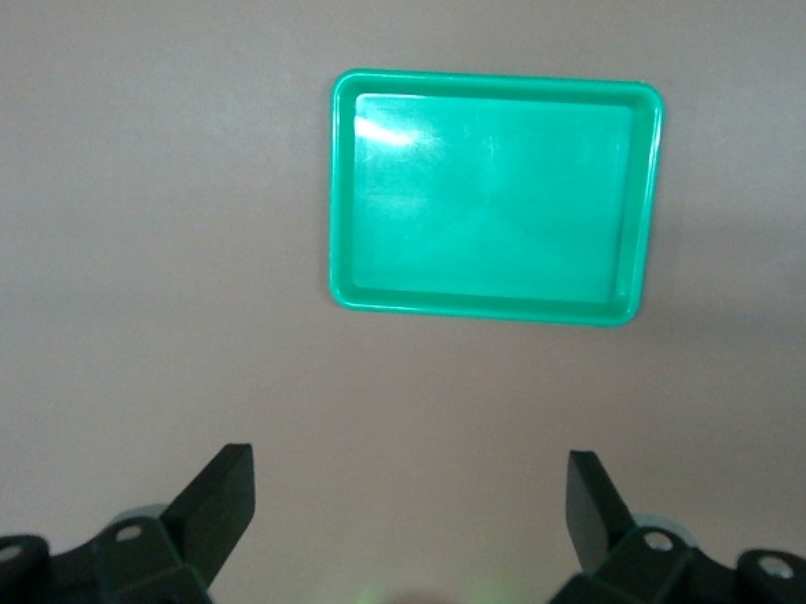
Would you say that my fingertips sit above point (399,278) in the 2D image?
No.
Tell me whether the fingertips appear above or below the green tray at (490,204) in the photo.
In the photo, the fingertips are below the green tray at (490,204).
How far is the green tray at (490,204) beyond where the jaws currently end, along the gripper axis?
42.8 centimetres.
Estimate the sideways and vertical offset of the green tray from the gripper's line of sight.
The offset is 5.9 centimetres to the right and 10.7 centimetres up.
